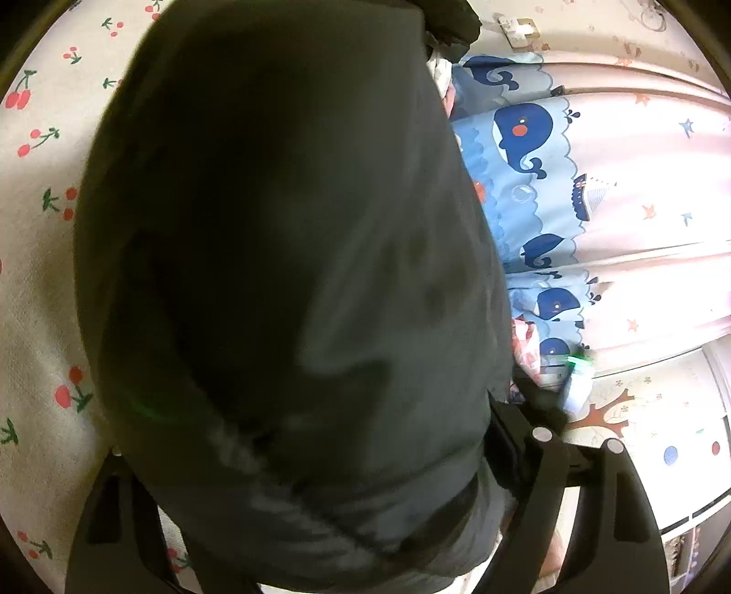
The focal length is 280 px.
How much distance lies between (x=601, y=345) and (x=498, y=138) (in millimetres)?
1224

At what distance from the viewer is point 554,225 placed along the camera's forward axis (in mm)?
911

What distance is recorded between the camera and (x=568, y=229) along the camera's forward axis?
89.8cm

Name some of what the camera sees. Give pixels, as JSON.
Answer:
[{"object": "curtain", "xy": [638, 255]}, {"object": "dark grey garment", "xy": [282, 284]}]

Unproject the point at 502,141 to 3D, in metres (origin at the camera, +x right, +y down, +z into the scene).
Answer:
(0.459, -0.559, 0.757)

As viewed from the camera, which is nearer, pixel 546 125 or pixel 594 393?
pixel 546 125

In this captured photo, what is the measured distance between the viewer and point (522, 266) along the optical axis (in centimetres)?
113.8

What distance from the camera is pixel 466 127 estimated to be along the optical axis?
2.437 feet

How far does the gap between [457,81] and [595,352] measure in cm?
151.5

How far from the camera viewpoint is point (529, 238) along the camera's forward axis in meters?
0.98

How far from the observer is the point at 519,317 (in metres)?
1.09

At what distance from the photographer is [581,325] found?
1091 mm

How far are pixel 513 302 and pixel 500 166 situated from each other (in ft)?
1.78

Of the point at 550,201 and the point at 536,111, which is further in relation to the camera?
the point at 550,201

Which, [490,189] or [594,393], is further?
[594,393]

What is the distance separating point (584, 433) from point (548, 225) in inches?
51.33

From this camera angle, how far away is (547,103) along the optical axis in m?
0.60

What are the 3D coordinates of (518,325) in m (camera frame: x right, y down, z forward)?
(0.540, 0.069, 0.903)
